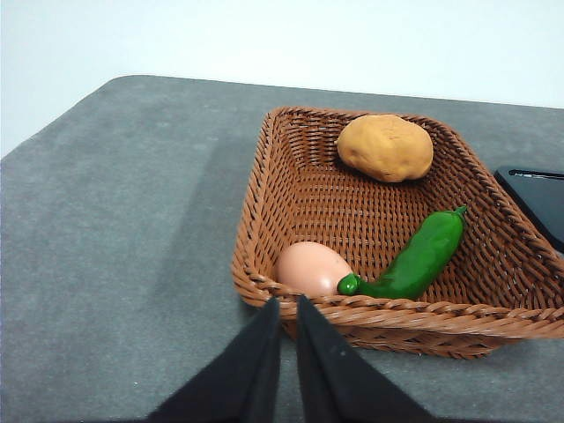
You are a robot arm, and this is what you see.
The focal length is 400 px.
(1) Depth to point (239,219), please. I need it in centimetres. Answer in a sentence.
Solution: That's 36.0 centimeters.
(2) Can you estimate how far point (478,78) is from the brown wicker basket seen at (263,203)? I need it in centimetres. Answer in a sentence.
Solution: The distance is about 60.4 centimeters.
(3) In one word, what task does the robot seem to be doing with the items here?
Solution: picking
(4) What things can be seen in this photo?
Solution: a basket, a long green vegetable, a pinkish egg-shaped item, a lumpy orange-yellow item and a dark object at the right edge
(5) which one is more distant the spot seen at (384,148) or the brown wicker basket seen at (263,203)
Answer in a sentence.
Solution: The spot seen at (384,148) is the farther one.
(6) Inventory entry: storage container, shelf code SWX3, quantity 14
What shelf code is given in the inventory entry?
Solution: SWX3
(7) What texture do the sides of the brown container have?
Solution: woven, like wicker
